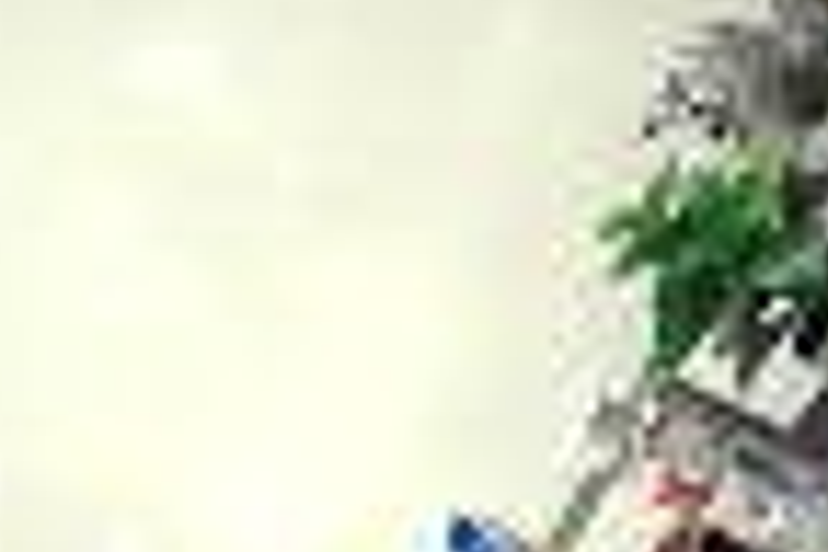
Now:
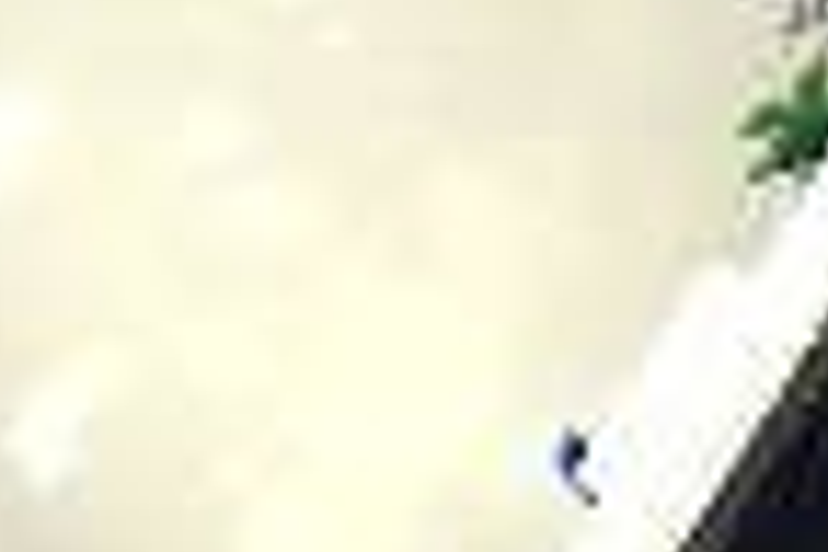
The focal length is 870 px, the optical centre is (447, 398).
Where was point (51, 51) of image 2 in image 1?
out of view
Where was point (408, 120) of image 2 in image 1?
[292, 215]
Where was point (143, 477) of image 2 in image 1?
out of view
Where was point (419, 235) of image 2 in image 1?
[306, 324]
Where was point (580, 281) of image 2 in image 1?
[462, 363]
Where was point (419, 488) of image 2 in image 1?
out of view
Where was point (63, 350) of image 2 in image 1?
out of view
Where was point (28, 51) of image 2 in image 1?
out of view
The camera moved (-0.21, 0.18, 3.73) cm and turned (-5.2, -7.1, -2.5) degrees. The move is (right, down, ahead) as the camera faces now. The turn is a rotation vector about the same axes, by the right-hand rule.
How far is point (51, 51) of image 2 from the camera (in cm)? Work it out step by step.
Match in image 1: out of view, so can't triangulate
Depth by eye ≈ 102.1 cm
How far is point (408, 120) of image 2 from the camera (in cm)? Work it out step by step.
Match in image 1: (292, 215)
Lens distortion: small
Corrected for the turn = (292, 215) rotated by (5.2, 7.1, 2.5) degrees = (409, 129)
Disparity in y = 129 − 120 = 9 px, too small to triangulate
Depth by eye ≈ 86.7 cm
